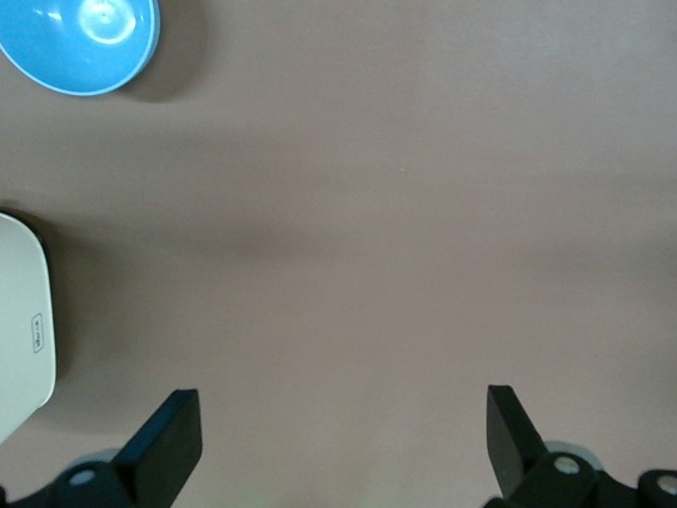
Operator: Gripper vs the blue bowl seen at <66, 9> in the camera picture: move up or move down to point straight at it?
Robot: up
